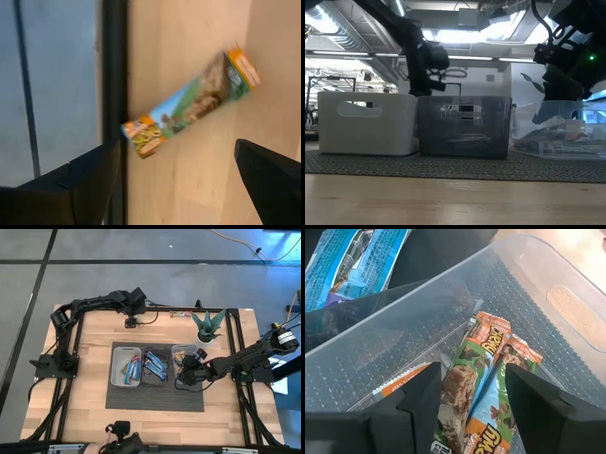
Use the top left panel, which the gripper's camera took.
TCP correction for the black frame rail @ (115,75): 1.8 inches to the left / 1.0 inches up
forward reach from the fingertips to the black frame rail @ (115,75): 3.6 inches
